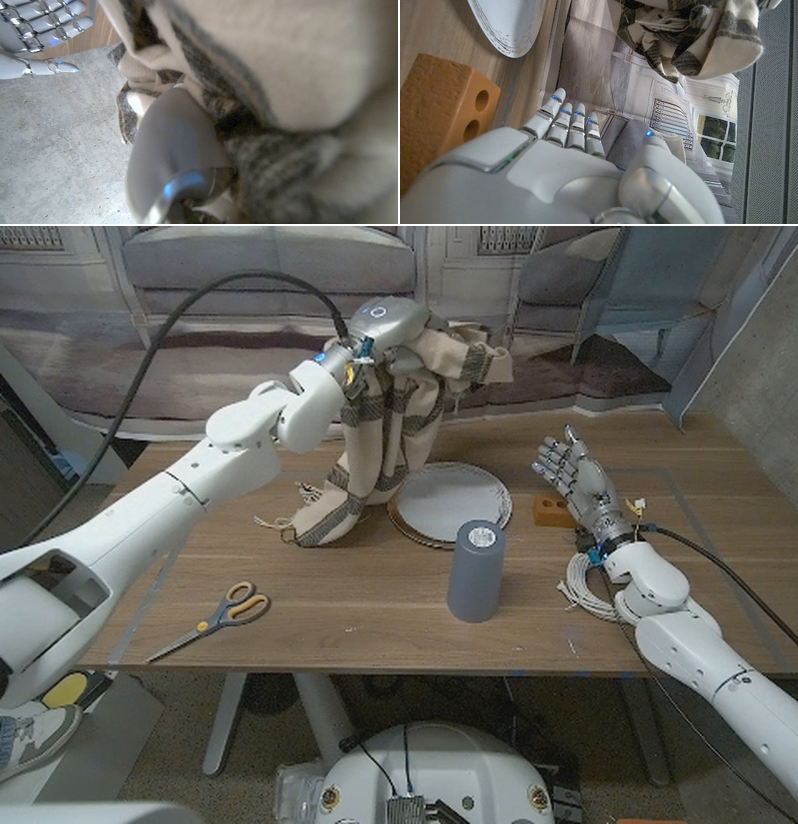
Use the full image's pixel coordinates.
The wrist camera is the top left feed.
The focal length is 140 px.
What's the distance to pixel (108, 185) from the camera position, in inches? Around 28 inches
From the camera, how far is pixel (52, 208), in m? Around 0.59 metres
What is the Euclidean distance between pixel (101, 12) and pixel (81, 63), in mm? Around 310 millimetres
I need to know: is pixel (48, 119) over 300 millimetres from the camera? Yes
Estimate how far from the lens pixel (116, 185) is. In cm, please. Around 73 centimetres
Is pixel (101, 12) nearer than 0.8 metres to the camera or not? Yes
